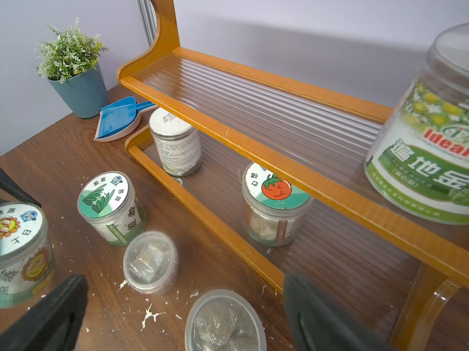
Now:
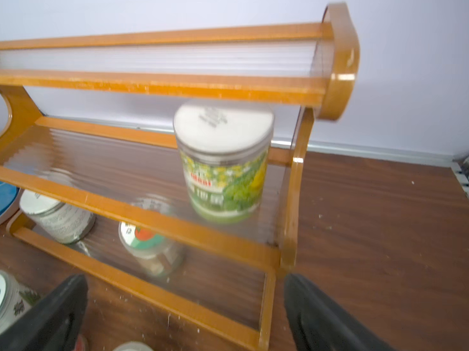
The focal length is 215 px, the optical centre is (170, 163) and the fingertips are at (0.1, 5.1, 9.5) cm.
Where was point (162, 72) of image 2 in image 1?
out of view
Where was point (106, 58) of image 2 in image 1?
out of view
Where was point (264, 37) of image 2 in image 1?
out of view
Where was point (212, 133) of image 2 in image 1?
out of view
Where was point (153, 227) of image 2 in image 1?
[311, 186]
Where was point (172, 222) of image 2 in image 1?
[337, 188]
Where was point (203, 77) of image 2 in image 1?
out of view
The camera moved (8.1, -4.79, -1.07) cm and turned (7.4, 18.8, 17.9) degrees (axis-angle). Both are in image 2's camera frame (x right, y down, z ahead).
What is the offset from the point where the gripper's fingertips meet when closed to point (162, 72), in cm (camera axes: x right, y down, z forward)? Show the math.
In image 1: out of view, so can't triangulate
Depth ≈ 16.3 cm
Right of the camera ≈ -0.6 cm
Down from the camera ≈ -6.4 cm
From the fingertips = (right, down, depth) − fingertips = (-0.6, -6.4, 16.3) − (0.1, 5.1, 9.5) = (-0.7, -11.5, 6.8) cm
Is that point where the fingertips would close? no
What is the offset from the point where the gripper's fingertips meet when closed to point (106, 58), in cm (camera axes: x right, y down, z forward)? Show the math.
In image 1: out of view, so can't triangulate
Depth ≈ 20.7 cm
Right of the camera ≈ -6.2 cm
Down from the camera ≈ -9.4 cm
From the fingertips = (right, down, depth) − fingertips = (-6.2, -9.4, 20.7) − (0.1, 5.1, 9.5) = (-6.3, -14.5, 11.2) cm
Is that point where the fingertips would close? no
